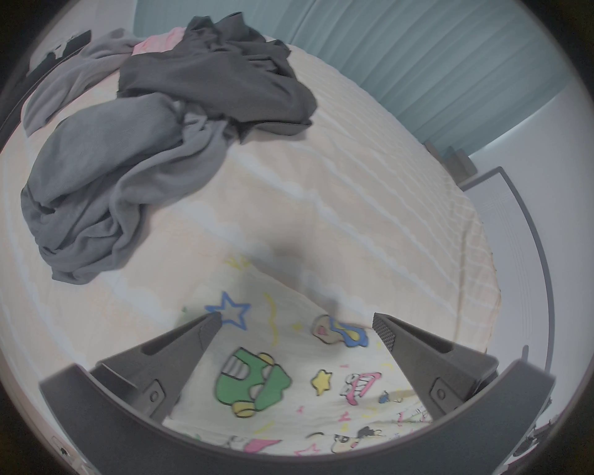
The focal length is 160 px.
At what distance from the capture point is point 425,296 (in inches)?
8.62

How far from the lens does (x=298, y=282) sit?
0.440 feet

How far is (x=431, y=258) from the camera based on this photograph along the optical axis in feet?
0.889

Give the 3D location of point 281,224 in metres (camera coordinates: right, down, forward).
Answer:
(-0.014, -0.012, 0.146)

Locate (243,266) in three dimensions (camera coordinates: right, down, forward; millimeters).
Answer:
(-41, 22, 119)

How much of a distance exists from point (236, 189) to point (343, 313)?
0.505 feet

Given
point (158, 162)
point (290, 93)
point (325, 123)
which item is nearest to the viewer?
point (158, 162)

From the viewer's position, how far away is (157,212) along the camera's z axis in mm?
102

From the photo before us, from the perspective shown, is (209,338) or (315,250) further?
(315,250)

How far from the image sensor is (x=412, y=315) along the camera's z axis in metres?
0.189

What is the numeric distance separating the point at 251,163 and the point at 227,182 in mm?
37

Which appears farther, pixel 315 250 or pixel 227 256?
pixel 315 250

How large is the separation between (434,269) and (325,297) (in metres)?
0.288

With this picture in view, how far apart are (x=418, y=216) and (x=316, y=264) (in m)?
0.305

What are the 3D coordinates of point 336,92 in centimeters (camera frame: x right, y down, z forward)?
(12.6, -46.1, 39.5)

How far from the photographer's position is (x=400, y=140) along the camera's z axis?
51.2cm

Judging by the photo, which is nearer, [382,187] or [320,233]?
[320,233]

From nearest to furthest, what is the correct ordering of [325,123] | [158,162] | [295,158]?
[158,162] → [295,158] → [325,123]

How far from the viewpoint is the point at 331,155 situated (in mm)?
224

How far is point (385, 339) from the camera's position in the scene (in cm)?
7.5

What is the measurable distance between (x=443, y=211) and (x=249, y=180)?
666 mm

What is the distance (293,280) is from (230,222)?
7.1cm

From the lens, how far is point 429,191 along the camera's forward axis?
0.440 m
